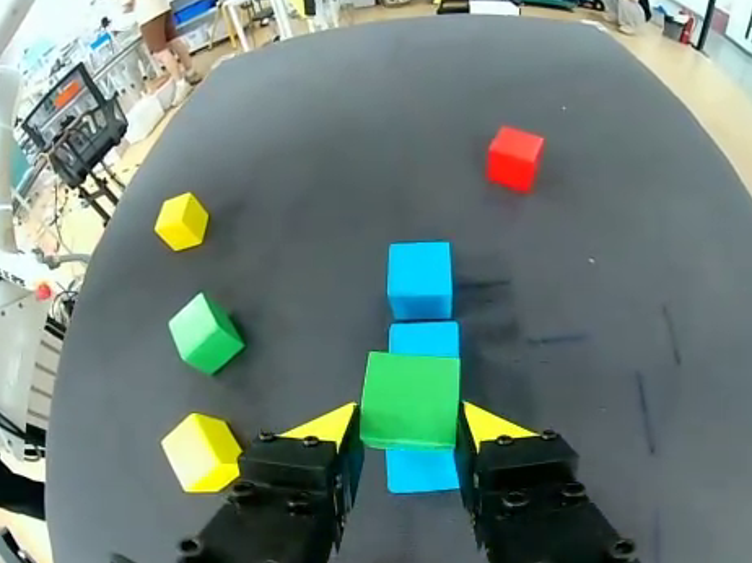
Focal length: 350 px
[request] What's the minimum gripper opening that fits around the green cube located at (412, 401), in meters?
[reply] 0.030m
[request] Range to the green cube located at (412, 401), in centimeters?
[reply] Maybe 9.9cm.
